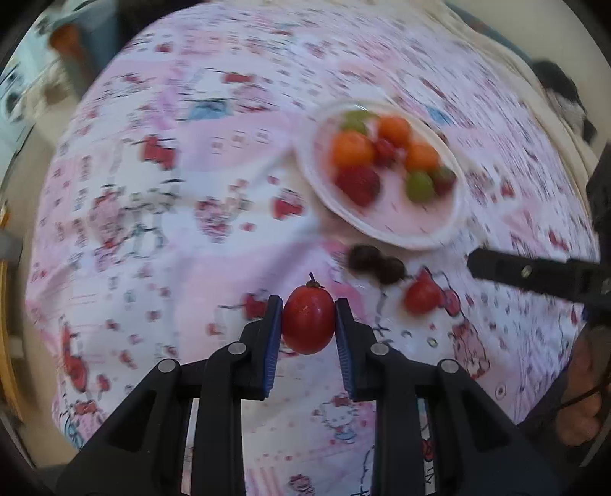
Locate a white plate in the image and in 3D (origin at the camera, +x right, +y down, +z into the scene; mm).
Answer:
[451,225], at (146, -20, 206)

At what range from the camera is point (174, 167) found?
0.180 meters

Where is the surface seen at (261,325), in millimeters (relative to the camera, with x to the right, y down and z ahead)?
(-20, 35, 96)

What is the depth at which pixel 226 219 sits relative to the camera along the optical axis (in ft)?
0.623

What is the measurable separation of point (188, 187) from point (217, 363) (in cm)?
16.5

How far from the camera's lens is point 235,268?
0.530ft

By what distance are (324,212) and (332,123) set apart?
119 millimetres

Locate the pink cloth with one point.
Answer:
[172,191]

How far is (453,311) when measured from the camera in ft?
0.605

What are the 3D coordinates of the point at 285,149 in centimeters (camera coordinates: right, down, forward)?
(-2.1, -9.0, 20.9)

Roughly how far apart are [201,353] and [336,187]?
0.180 meters

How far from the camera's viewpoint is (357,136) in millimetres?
209

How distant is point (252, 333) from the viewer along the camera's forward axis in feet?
0.302

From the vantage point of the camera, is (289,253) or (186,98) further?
(186,98)

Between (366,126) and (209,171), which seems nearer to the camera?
(209,171)

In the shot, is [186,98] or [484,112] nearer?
[186,98]

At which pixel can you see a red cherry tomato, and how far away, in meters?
(307,321), 0.115 meters

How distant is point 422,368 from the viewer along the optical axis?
0.226ft

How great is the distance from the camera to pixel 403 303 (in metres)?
0.185

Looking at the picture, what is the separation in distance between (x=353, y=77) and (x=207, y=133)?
0.240 metres
